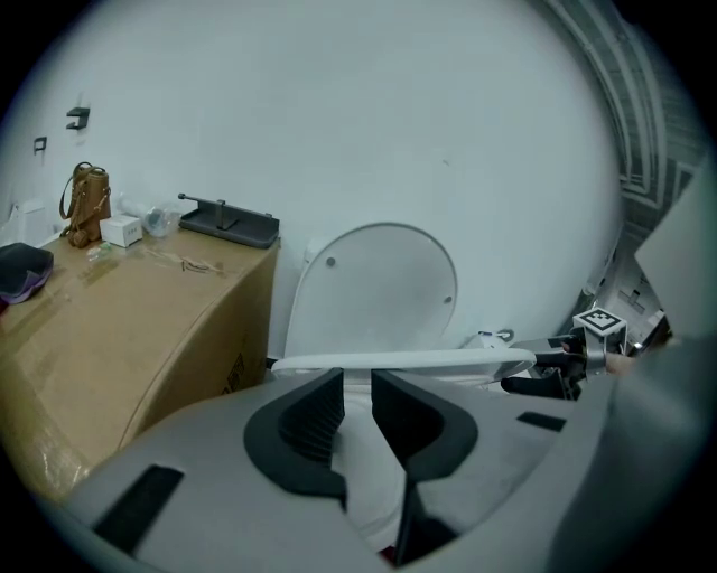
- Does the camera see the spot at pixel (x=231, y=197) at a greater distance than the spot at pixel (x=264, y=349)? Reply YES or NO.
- NO.
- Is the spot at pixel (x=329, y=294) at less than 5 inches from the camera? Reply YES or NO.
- NO.
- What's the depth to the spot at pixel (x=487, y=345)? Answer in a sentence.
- The camera sees the spot at pixel (x=487, y=345) at a depth of 26.2 inches.
